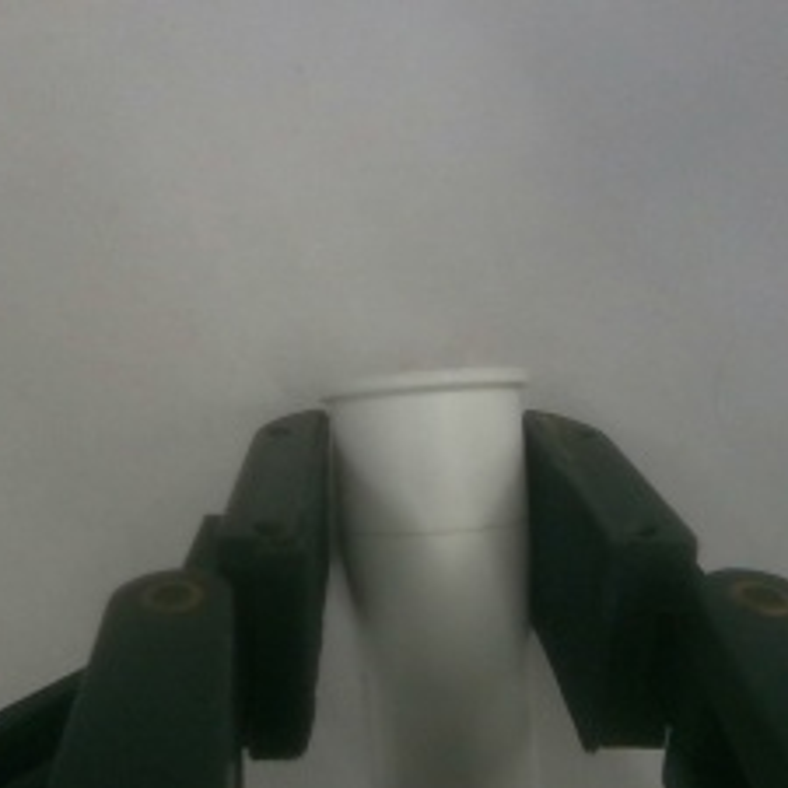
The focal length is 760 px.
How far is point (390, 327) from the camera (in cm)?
11.6
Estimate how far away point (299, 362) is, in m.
0.12
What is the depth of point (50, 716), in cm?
6.5
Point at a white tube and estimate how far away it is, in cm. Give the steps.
Position in the image: (425, 429)
Edges: (359, 609), (523, 603)
Apparent span = sqrt((523 - 359)^2 + (609 - 603)^2) = 164 px
True span ≈ 1.8 cm
Depth = focal length * true span / apparent span = 760 * 1.8 / 164 = 8.3 cm
